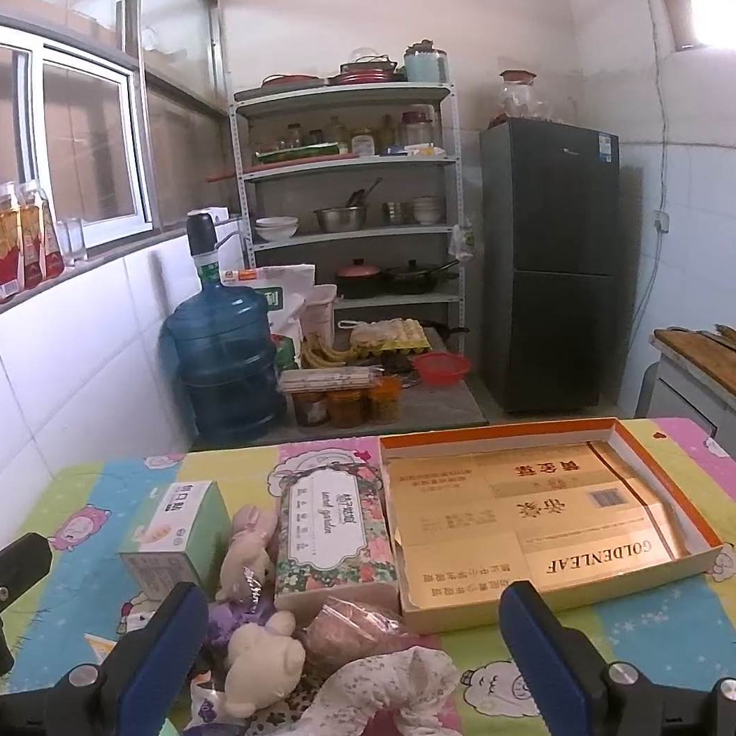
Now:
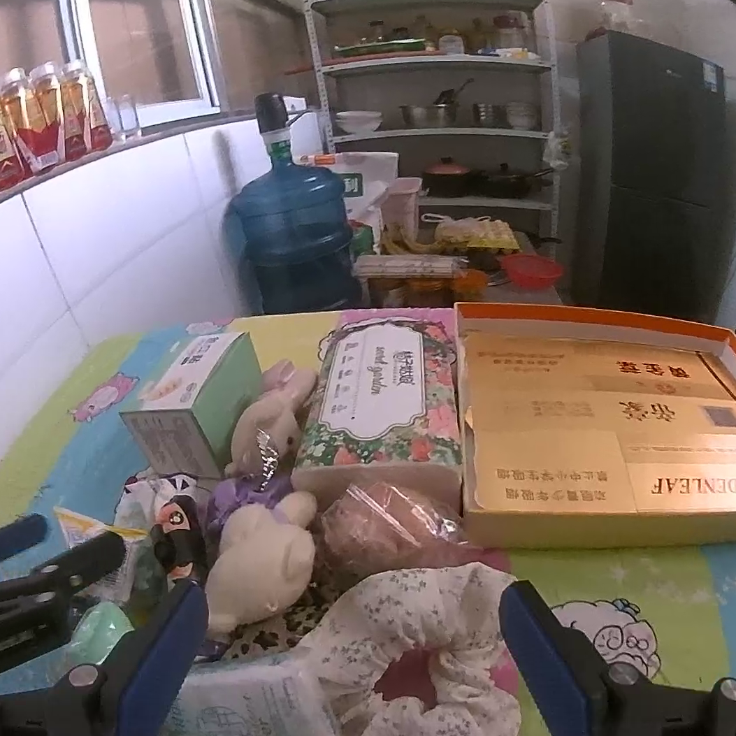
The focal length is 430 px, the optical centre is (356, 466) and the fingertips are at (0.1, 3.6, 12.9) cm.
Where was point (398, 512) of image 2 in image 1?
[357, 619]
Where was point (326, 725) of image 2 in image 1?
out of view
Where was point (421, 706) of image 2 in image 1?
out of view
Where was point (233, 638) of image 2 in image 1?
[249, 721]
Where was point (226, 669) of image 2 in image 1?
out of view
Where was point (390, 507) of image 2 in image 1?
[352, 617]
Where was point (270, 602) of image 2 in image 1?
[277, 691]
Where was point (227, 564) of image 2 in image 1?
[239, 669]
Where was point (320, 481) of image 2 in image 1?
[297, 603]
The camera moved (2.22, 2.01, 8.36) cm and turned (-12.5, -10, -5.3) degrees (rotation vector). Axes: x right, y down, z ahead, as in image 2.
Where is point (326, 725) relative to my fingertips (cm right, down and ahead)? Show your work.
Same point in image 1: out of view, so can't triangulate
Depth by eye ≈ 14.4 cm
Right of the camera ≈ -1.2 cm
Down from the camera ≈ 10.0 cm
From the fingertips = (right, down, depth) - fingertips = (-1.2, 10.0, 14.4) - (0.1, 3.6, 12.9) = (-1.3, 6.4, 1.5) cm
Between the fingers? no
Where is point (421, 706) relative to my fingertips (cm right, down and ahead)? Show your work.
Same point in image 1: out of view, so can't triangulate
Depth by eye ≈ 15.4 cm
Right of the camera ≈ 2.6 cm
Down from the camera ≈ 9.7 cm
From the fingertips = (right, down, depth) - fingertips = (2.6, 9.7, 15.4) - (0.1, 3.6, 12.9) = (2.5, 6.1, 2.5) cm
Between the fingers? no
